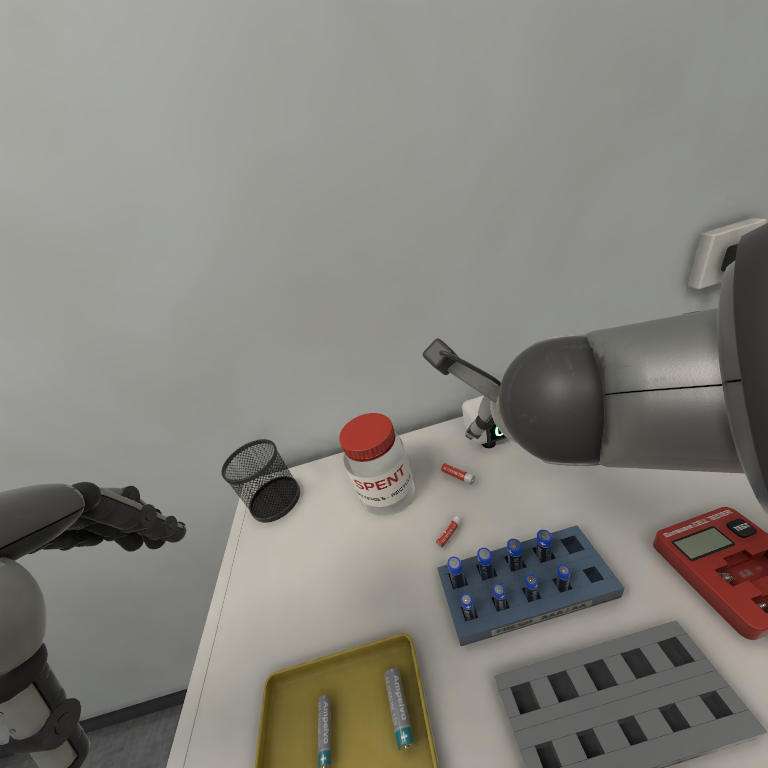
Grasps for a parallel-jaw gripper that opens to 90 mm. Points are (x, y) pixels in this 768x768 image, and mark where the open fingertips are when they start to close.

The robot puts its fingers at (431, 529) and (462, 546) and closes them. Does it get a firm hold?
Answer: Yes

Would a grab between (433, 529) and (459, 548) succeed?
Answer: Yes

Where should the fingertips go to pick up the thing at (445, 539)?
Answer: [[439, 526], [460, 540]]

